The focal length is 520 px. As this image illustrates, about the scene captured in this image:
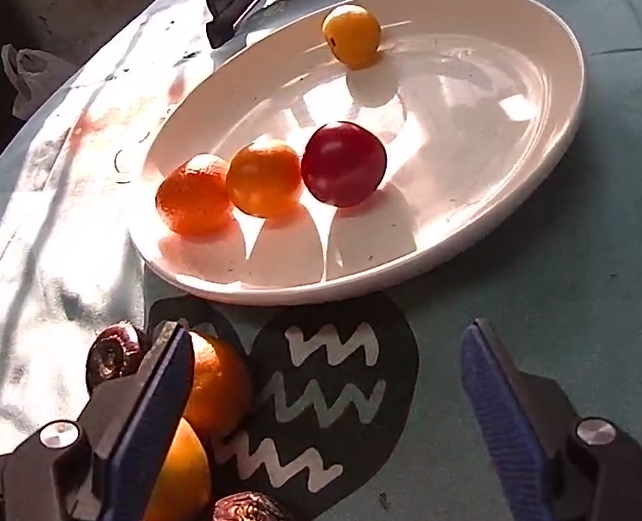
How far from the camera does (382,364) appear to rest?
191 mm

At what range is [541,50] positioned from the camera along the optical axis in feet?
0.792

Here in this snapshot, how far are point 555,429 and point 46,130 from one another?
0.542 m

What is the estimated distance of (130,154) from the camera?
0.387 metres

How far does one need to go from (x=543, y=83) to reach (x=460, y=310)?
0.129 metres

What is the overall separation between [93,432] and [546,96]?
238 mm

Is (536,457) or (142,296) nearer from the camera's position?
(536,457)

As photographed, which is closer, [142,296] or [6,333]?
[142,296]

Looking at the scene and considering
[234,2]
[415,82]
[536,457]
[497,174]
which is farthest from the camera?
[234,2]

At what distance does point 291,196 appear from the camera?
24.5cm

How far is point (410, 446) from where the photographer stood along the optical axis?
0.170 meters

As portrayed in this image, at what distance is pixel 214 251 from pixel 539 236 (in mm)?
155

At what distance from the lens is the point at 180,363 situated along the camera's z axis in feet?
0.371

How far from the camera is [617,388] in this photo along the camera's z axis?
14.9cm

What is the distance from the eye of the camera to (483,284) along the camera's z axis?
19.6 cm

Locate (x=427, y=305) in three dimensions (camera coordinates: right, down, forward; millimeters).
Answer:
(41, 18, 200)

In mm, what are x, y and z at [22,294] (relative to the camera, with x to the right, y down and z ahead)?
(-209, 29, 325)

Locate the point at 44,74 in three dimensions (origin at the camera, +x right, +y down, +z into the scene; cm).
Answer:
(-67.4, -43.2, 107.6)

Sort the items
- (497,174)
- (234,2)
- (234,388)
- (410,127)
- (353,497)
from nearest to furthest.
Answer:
(353,497), (234,388), (497,174), (410,127), (234,2)

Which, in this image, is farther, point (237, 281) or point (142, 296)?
point (142, 296)

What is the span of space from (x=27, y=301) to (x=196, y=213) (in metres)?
0.164

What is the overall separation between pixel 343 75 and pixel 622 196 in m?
0.203

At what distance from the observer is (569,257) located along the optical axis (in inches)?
7.38
